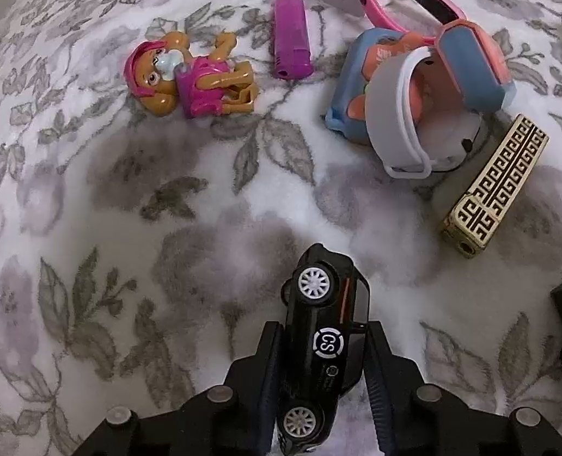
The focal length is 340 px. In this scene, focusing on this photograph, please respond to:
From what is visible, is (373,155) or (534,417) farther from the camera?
(373,155)

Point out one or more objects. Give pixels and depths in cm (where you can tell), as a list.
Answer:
- pink watch (421,0): 15.8 cm
- white band (397,117)
- purple lighter (291,36): 16.8 cm
- black toy car (323,340): 9.6 cm

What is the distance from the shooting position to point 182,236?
5.75 inches

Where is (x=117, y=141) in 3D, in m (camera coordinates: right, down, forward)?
(-0.096, -0.050, 0.173)

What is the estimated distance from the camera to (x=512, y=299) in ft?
0.376

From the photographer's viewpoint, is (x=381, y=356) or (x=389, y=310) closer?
(x=381, y=356)

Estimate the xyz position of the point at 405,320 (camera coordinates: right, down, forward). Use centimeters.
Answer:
(4.8, 3.6, 12.0)

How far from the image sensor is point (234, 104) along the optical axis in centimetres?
15.3

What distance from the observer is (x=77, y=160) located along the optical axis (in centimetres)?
17.5

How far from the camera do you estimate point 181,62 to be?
0.481 feet

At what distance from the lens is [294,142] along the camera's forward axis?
0.153 metres

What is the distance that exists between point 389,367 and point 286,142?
0.109m

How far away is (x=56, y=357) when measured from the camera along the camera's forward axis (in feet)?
0.451

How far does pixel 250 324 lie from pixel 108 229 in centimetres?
8.9

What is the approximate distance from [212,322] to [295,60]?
0.134m

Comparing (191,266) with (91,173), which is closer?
(191,266)

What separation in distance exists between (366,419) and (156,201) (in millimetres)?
134

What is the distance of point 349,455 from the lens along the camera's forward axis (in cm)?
10.5
